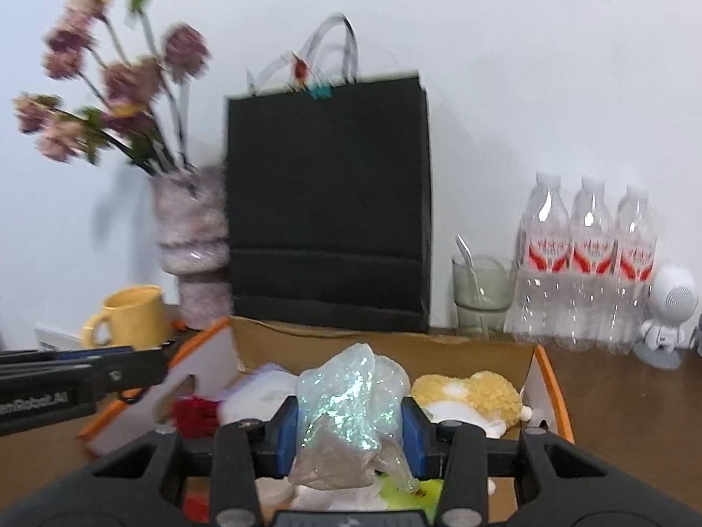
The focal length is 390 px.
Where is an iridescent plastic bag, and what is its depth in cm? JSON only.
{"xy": [351, 398], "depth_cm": 13.3}
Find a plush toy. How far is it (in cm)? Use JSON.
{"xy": [488, 393], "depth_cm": 29.9}
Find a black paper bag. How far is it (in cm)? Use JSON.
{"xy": [328, 181], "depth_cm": 42.0}
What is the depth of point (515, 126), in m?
0.42
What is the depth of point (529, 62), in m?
0.38
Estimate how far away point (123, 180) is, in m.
0.65
